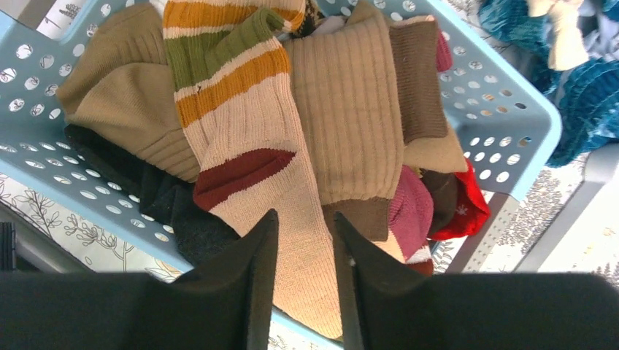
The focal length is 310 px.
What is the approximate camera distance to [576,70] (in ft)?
0.850

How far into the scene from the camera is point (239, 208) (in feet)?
0.552

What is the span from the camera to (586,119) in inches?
9.83

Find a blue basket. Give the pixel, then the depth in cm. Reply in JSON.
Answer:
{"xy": [511, 109], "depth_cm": 22.0}

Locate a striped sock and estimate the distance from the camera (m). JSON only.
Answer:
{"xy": [241, 109], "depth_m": 0.176}

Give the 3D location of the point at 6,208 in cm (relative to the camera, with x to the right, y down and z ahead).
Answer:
(-21.7, 2.1, 22.1)

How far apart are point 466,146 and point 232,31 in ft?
0.670

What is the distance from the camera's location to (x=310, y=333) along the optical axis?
18.5 cm

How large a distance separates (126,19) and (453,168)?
0.735 ft

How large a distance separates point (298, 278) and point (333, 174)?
61 mm

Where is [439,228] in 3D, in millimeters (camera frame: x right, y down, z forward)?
(89, 35, 218)

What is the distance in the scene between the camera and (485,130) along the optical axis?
0.252 m

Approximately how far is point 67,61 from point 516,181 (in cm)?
29.0

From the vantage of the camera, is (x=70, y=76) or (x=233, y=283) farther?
(x=70, y=76)

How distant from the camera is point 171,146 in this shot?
0.634 ft

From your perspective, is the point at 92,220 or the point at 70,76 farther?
the point at 70,76

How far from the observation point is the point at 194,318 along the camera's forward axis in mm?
50

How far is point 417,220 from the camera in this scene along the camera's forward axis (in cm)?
20.6
